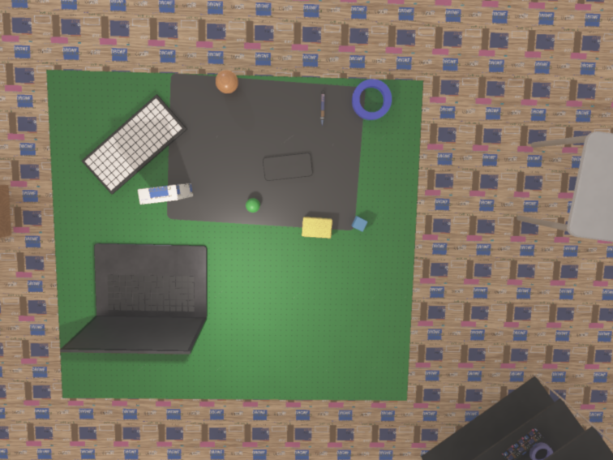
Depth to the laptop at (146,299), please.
~1.35 metres

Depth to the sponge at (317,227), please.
~1.31 metres

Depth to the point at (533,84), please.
~2.17 metres

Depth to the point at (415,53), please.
~2.15 metres

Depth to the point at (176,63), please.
~2.14 metres

